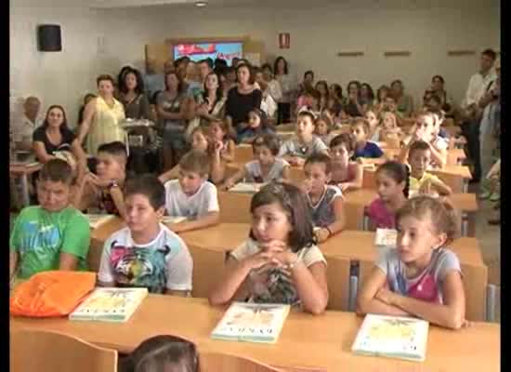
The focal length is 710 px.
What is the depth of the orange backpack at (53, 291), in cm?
216.6
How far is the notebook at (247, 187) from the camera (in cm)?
422.7
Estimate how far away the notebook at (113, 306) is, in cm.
216.4
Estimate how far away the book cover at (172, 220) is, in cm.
341.8
